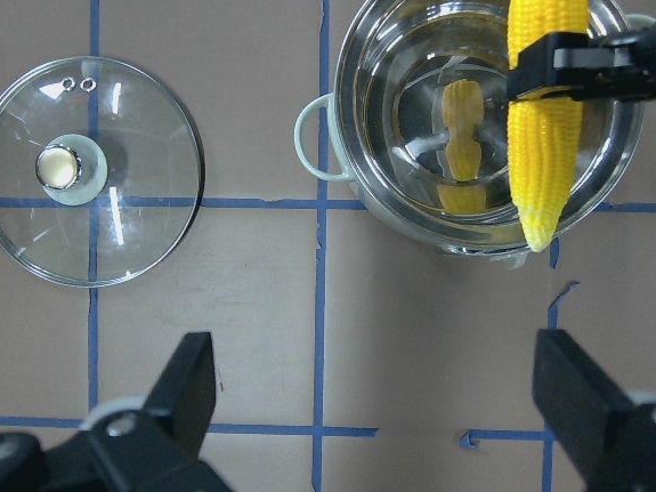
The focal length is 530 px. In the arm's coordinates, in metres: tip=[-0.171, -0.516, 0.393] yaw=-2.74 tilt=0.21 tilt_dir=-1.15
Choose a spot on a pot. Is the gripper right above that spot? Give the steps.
Pot: pixel (430, 29)
Spot straight below the gripper: (357, 253)
Offset right in the image ~ 0.067 m
Offset up in the image ~ 0.205 m
Image right, in the arm's axes = (cos(yaw), sin(yaw)) = (cos(-2.74), sin(-2.74)) = (-0.920, -0.391)
Image up, in the arm's axes = (-sin(yaw), cos(yaw)) = (0.391, -0.920)
Move = offset right * image right + offset up * image up = 0.067 * (-0.920, -0.391) + 0.205 * (0.391, -0.920) = (0.019, -0.215) m
New position = tip + move = (-0.171, -0.516) + (0.019, -0.215) = (-0.152, -0.731) m
Distance to move = sqrt(0.019**2 + (-0.215)**2) = 0.216 m
Lined up (within 0.02 m)? 0.216 >= 0.02, so no
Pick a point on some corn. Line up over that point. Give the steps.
Corn: pixel (551, 3)
Spot straight below the gripper: (357, 253)
Offset right in the image ~ 0.115 m
Offset up in the image ~ 0.165 m
Image right, in the arm's axes = (cos(yaw), sin(yaw)) = (cos(-2.74), sin(-2.74)) = (-0.920, -0.391)
Image up, in the arm's axes = (-sin(yaw), cos(yaw)) = (0.391, -0.920)
Move = offset right * image right + offset up * image up = 0.115 * (-0.920, -0.391) + 0.165 * (0.391, -0.920) = (-0.041, -0.197) m
New position = tip + move = (-0.171, -0.516) + (-0.041, -0.197) = (-0.212, -0.713) m
Distance to move = sqrt((-0.041)**2 + (-0.197)**2) = 0.201 m
Lined up to begin with (within 0.02 m)? 0.201 >= 0.02, so no
